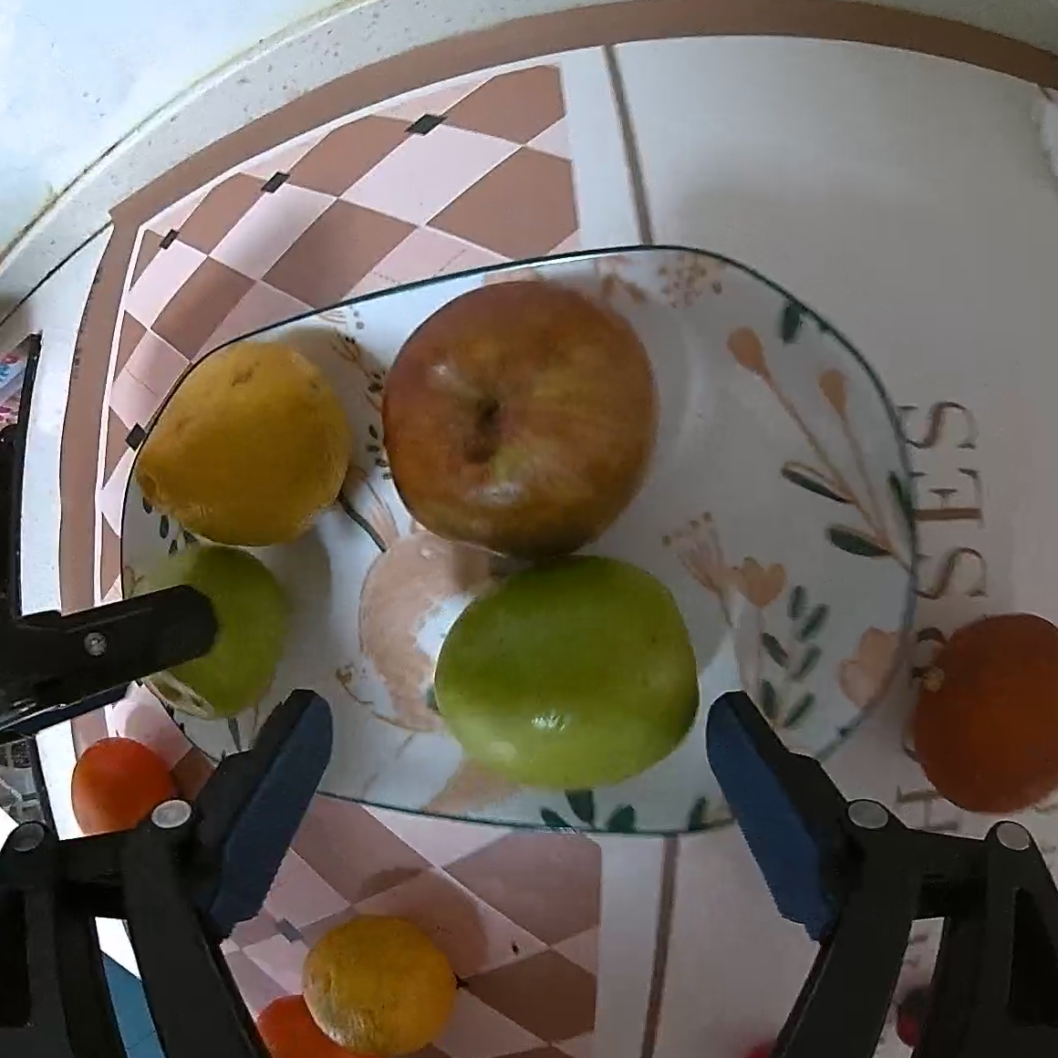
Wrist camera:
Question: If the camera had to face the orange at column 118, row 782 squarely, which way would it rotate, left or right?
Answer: left

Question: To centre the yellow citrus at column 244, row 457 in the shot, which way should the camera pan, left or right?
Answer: left

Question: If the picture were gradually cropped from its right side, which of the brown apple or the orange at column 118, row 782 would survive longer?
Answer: the orange

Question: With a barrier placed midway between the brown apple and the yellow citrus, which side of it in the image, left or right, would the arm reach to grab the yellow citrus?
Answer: left

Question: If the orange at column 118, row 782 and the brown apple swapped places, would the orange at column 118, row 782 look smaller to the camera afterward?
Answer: no

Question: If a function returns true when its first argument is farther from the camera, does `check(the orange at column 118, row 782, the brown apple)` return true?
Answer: yes

